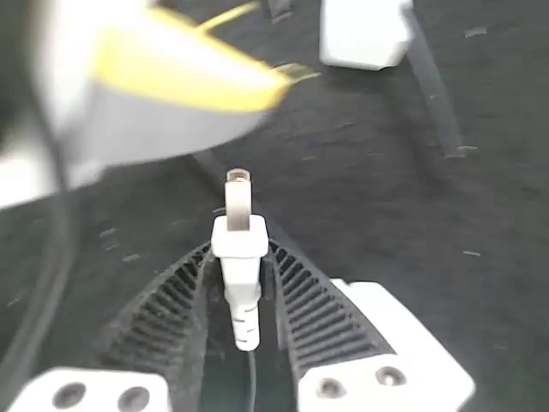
Question: I'm trying to figure out if the spot at column 463, row 287 or the spot at column 67, row 396 is closer to the camera. Which? Reply in plain English.
Answer: In this photo, of the spot at column 463, row 287 and the spot at column 67, row 396, the one closer to the camera is the spot at column 67, row 396.

Question: Camera distance of the two-prong plug @ column 235, row 249? Reply in plain English.
Answer: The depth at the two-prong plug @ column 235, row 249 is 4.4in.

Question: Tell me the distance between the spot at column 536, row 61 and the two-prong plug @ column 235, row 249. Reply in plain English.
Answer: The spot at column 536, row 61 and the two-prong plug @ column 235, row 249 are 6.8in apart.

Question: Tell me the distance from the camera to the spot at column 263, row 45. Reply in plain English.
Answer: The depth at the spot at column 263, row 45 is 7.0in.

Question: Please give distance of the spot at column 463, row 287 from the spot at column 426, row 103. Reply in plain English.
Answer: Measured in 3D, the distance from the spot at column 463, row 287 to the spot at column 426, row 103 is 3.2in.

